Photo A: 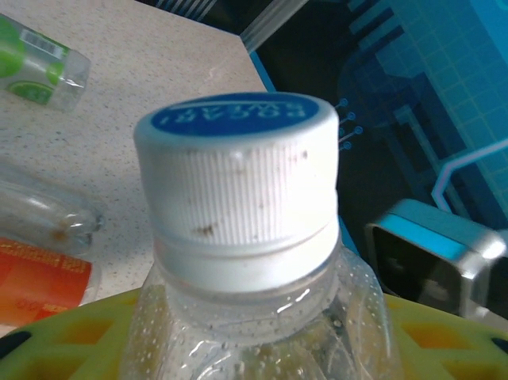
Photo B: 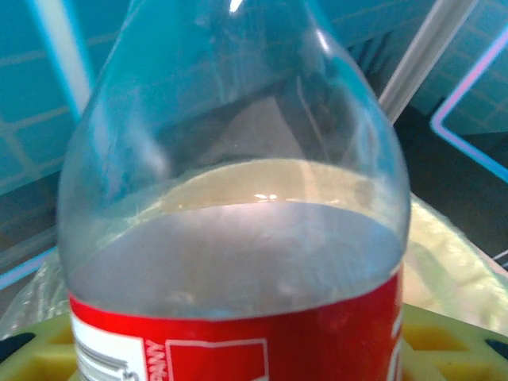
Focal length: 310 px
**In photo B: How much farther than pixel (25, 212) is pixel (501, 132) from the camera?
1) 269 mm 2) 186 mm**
1)

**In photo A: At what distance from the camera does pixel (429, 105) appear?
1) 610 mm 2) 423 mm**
1)

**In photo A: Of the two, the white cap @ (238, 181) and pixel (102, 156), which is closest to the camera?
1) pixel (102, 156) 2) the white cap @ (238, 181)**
2)

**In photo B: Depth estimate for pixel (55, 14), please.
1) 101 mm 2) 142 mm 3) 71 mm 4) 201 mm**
2)

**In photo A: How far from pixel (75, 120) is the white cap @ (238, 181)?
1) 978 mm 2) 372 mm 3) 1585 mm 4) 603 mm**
2)

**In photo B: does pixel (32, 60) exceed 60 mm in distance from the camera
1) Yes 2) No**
1)

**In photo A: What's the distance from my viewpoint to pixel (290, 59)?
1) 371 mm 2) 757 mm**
2)

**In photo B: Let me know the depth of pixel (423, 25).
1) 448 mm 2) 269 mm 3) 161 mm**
1)

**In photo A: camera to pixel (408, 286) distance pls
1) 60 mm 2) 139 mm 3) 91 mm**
2)

